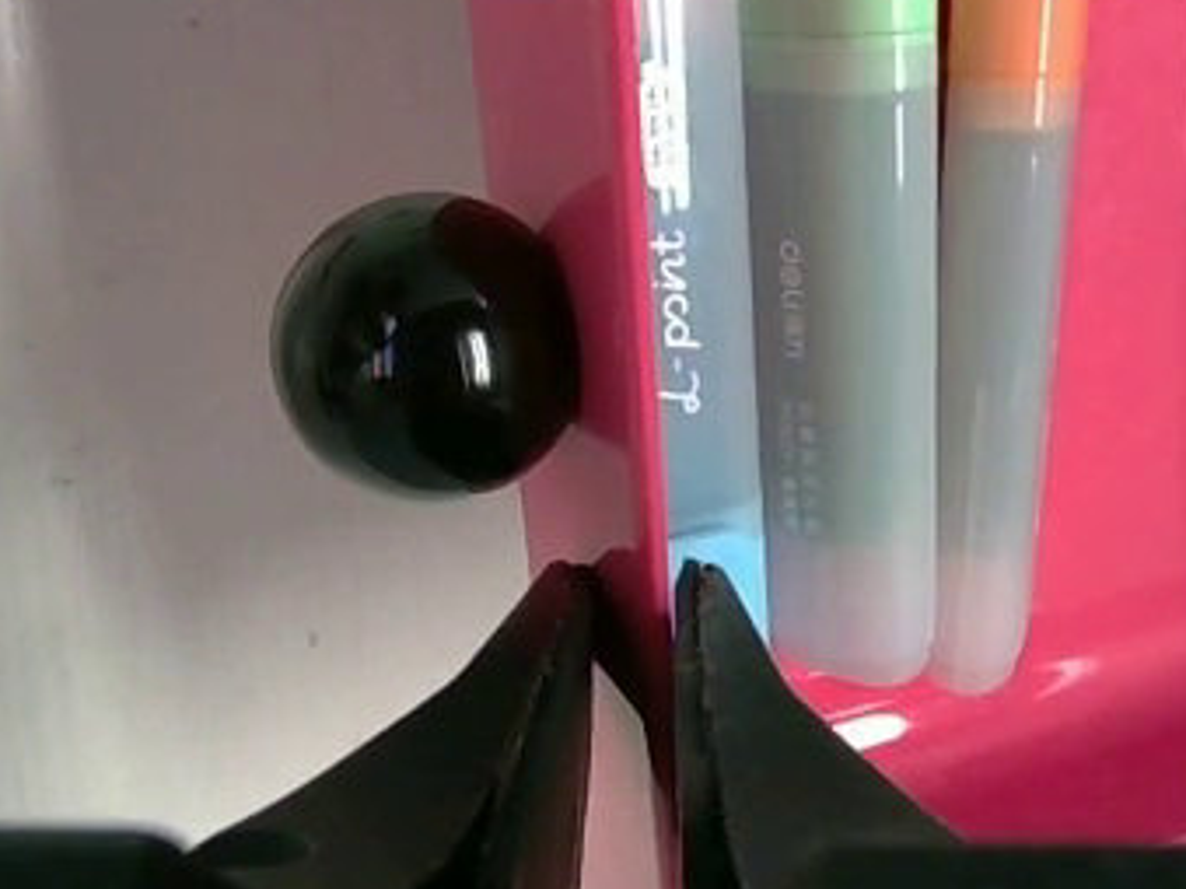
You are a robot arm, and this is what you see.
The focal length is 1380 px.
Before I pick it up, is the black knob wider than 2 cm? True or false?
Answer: true
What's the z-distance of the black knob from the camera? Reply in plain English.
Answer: It's roughly 13.2 cm from the lens.
